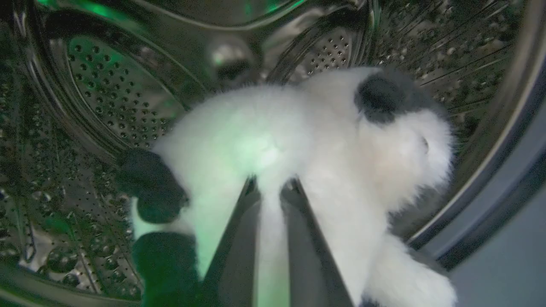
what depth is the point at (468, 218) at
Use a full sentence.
The distance from the camera to the point at (468, 218) is 14.6 centimeters.

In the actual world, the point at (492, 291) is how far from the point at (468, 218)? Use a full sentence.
Going straight from the point at (492, 291) to the point at (468, 218) covers 4.8 centimeters.

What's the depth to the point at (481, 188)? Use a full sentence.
In this image, the depth of the point at (481, 188) is roughly 14.0 centimeters.

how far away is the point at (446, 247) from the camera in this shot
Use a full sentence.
From the lens, the point at (446, 247) is about 15.4 centimeters away.

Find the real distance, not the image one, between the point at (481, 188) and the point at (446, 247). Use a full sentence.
As the crow flies, the point at (481, 188) to the point at (446, 247) is 5.2 centimeters.

